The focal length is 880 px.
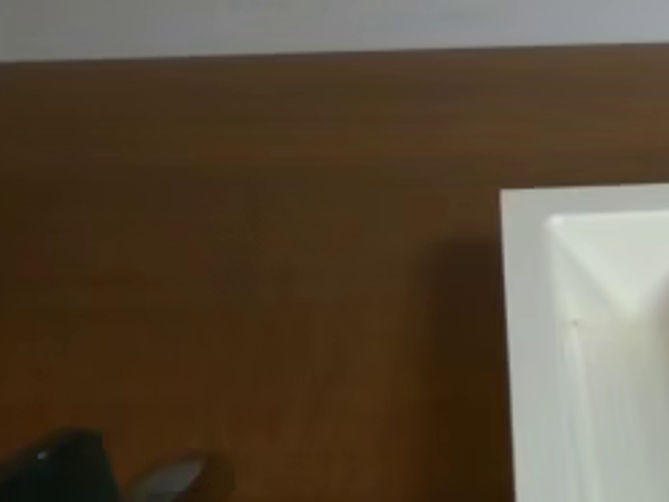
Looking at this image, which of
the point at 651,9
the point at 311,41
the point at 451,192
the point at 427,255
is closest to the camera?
the point at 427,255

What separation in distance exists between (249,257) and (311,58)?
0.746ft

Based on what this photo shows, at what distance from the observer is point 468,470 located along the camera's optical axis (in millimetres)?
310

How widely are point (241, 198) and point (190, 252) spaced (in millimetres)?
47

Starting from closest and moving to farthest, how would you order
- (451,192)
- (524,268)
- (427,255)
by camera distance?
(524,268), (427,255), (451,192)

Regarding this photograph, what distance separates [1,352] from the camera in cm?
40.4

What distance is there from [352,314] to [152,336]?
0.083 metres

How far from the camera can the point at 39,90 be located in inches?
24.43

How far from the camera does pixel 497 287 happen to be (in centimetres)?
38.7

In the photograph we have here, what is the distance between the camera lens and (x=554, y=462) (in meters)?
0.243

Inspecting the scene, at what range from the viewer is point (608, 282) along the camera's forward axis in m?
0.342

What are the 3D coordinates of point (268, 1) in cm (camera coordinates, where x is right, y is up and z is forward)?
(-4.3, 16.7, 59.8)

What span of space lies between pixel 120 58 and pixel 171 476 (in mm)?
387

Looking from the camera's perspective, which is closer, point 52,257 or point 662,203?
point 662,203

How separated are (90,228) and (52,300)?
55 mm

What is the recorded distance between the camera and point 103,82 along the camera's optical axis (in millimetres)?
617

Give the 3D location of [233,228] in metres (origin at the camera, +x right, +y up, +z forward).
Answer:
(-0.047, 0.012, 0.453)

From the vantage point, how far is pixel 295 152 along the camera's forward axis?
1.670ft

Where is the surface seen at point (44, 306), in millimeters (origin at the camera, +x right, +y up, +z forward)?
(-122, -22, 425)

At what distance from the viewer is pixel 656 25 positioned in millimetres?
558

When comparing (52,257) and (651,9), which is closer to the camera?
(52,257)

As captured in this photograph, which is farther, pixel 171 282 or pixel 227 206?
pixel 227 206

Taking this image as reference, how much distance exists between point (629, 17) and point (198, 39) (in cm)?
29.5
